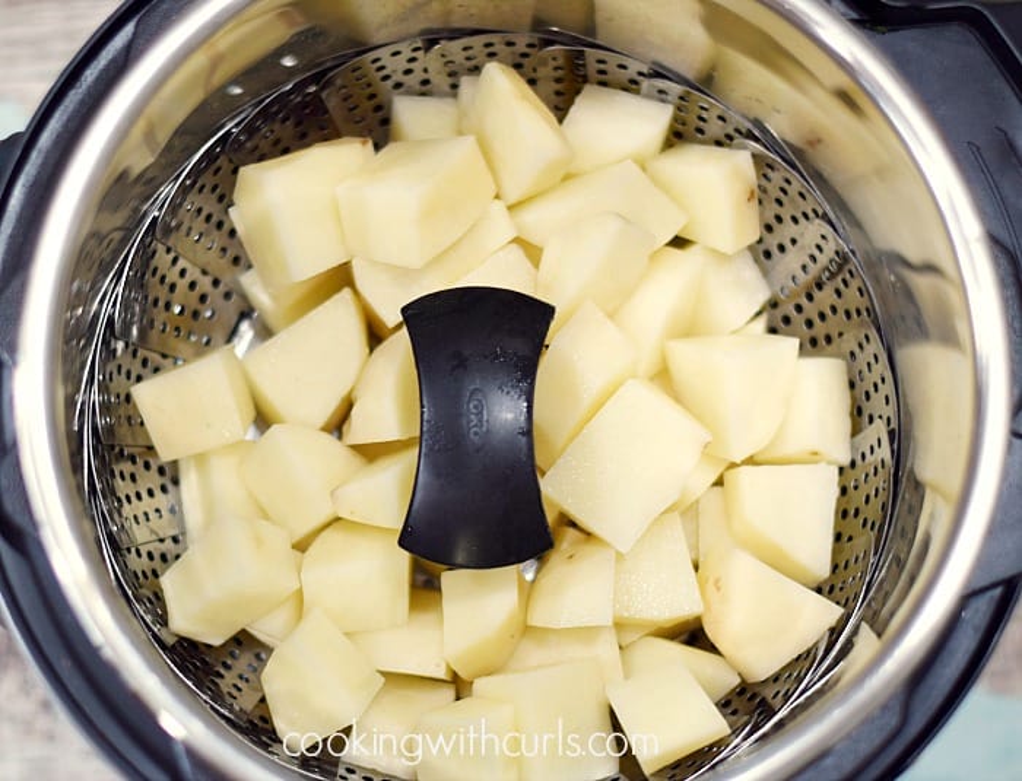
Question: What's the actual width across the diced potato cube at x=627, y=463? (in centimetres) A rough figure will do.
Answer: Something like 4 centimetres.

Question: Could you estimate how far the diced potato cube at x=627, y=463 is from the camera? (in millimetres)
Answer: Roughly 422 millimetres from the viewpoint.

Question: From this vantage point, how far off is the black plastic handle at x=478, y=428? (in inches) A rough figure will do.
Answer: I'd say 16 inches.

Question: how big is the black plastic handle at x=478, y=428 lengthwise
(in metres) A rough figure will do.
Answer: close to 0.07 metres

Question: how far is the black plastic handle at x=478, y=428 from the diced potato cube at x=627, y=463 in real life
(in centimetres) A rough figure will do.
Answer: 4 centimetres

